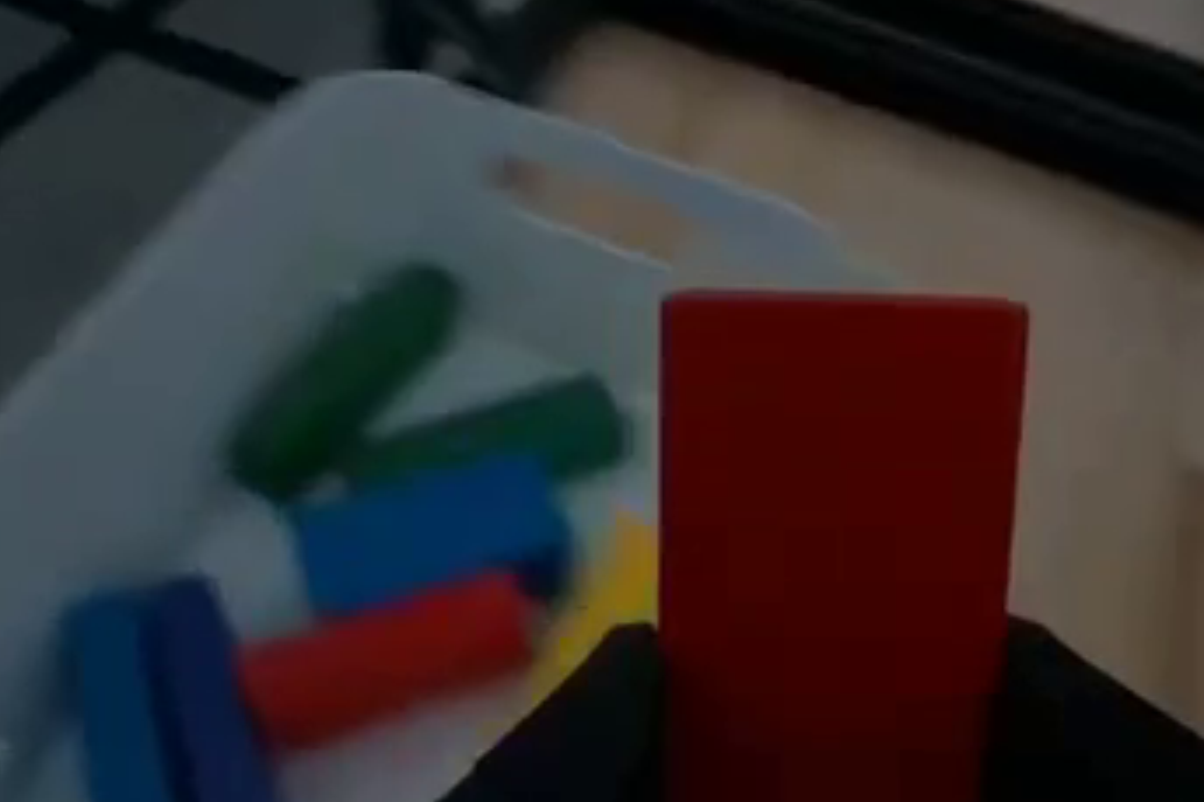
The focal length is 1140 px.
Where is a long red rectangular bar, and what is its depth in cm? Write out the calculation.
Location: (841, 397)
Opposite edges: (664, 625), (1003, 635)
Apparent size = √((1003 − 664)² + (635 − 625)²) = 339 px
Physical size ≈ 2.8 cm
Depth = focal length × physical size / apparent size = 1140 × 2.8 / 339 = 9.4 cm
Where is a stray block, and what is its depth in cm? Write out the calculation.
Location: (442, 523)
Opposite edges: (299, 547), (564, 525)
Apparent size = √((564 − 299)² + (547 − 525)²) = 266 px
Physical size ≈ 6.1 cm
Depth = focal length × physical size / apparent size = 1140 × 6.1 / 266 = 26.1 cm
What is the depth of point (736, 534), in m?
0.094
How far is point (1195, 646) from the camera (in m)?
0.316
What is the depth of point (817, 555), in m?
0.093
